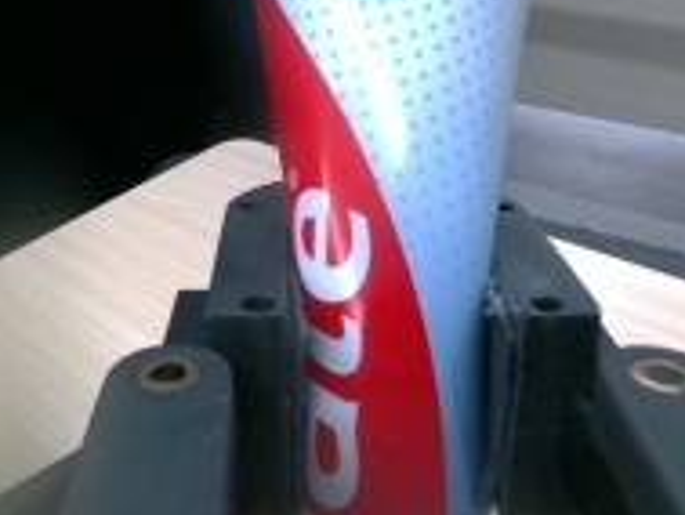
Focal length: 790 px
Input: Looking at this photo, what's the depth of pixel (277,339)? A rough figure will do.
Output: About 3 in
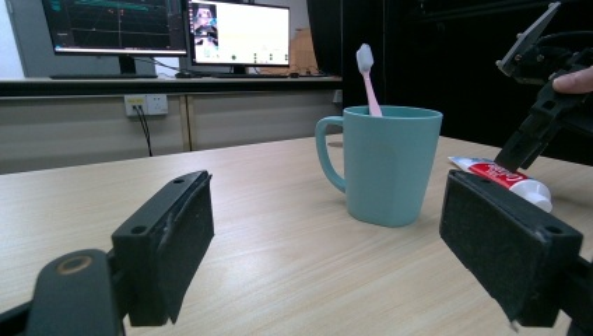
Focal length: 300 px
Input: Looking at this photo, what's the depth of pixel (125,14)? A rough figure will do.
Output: About 59 in
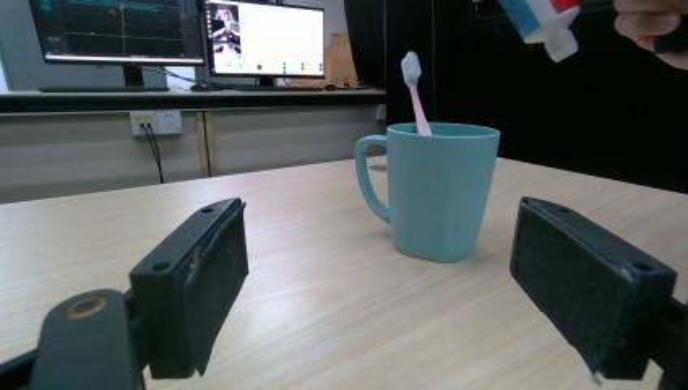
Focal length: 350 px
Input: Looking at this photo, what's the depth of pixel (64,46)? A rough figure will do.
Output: About 55 in
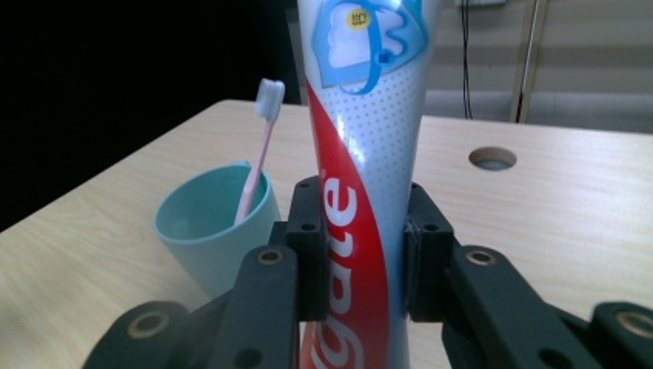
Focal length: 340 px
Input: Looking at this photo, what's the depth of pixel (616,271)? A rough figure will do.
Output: About 10 in
